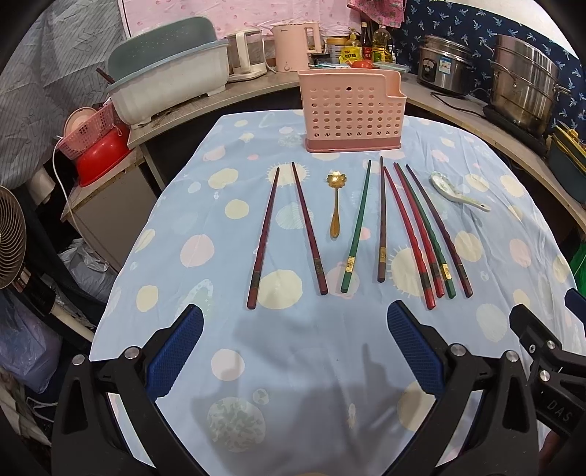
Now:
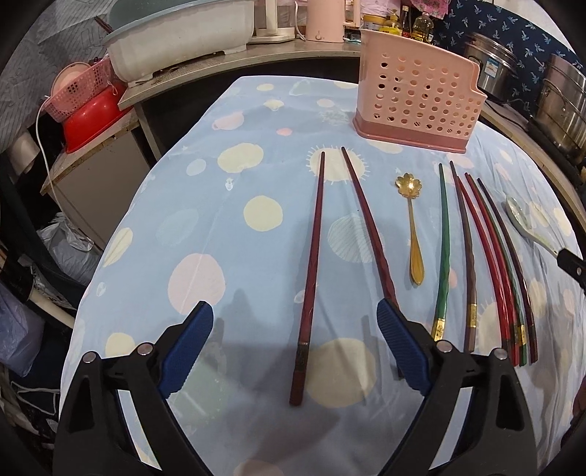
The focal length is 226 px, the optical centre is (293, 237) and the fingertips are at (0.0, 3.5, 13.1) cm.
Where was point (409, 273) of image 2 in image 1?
[329, 232]
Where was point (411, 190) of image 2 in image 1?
[335, 182]
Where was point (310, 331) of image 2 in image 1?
[262, 266]
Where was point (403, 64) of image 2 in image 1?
[327, 93]
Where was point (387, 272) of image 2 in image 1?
[311, 232]
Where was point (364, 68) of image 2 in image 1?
[303, 101]
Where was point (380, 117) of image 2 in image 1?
[319, 135]
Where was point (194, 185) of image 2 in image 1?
[193, 199]
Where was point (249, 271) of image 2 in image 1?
[228, 241]
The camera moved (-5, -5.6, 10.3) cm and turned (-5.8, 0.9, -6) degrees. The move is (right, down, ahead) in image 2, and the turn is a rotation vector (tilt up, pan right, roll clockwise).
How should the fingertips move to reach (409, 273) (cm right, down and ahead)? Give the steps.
Same point in image 1: (329, 232)
Lens distortion: too large to triangulate
Estimated depth ~ 15.6 cm
Right of the camera ~ 8.9 cm
Down from the camera ~ 2.8 cm
Offset = (right, down, depth) - fingertips = (8.9, 2.8, 15.6) - (0.0, 3.5, 13.1) = (8.9, -0.7, 2.5) cm
Is that point where the fingertips would close? no
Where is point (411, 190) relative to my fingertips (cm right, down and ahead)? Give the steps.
Same point in image 1: (335, 182)
Lens distortion: too large to triangulate
Estimated depth ~ 19.9 cm
Right of the camera ~ 11.8 cm
Down from the camera ~ -4.7 cm
Offset = (right, down, depth) - fingertips = (11.8, -4.7, 19.9) - (0.0, 3.5, 13.1) = (11.8, -8.2, 6.8) cm
Is that point where the fingertips would close? no
